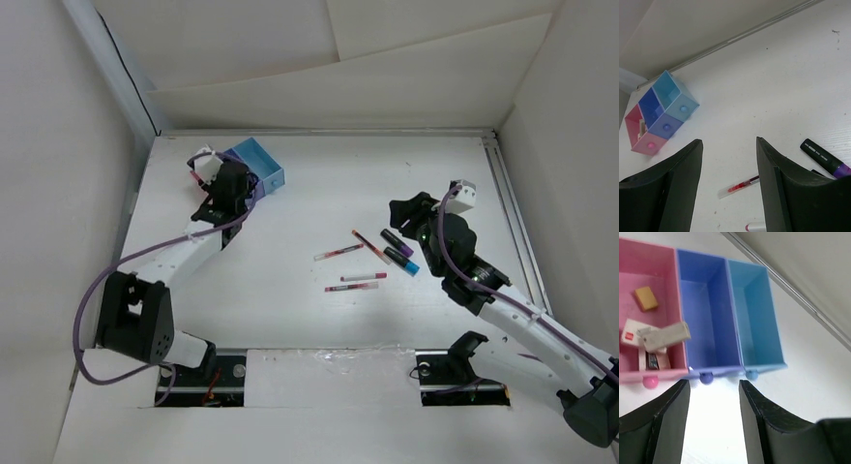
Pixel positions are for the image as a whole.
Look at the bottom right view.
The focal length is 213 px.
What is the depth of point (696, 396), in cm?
32.1
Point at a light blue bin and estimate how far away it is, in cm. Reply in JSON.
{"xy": [756, 314], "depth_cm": 36.6}
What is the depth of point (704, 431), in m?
0.31
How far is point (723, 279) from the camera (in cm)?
31.2
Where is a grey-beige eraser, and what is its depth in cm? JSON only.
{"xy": [667, 336], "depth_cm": 24.4}
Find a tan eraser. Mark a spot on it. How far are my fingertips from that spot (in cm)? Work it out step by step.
Where the fingertips would meet: pixel (713, 383), depth ~ 14.9 cm
Tan eraser: pixel (646, 298), depth ~ 30.1 cm
Forward = object depth - fingertip depth = 30.1 - 14.9 = 15.2 cm
Right of the fingertips ~ -10.2 cm
Down from the fingertips ~ -10.5 cm
Total distance = sqrt(forward**2 + right**2 + down**2) = sqrt(15.2**2 + (-10.2)**2 + (-10.5)**2) = 21.1 cm
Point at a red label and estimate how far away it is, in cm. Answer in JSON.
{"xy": [630, 333], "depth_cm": 25.2}
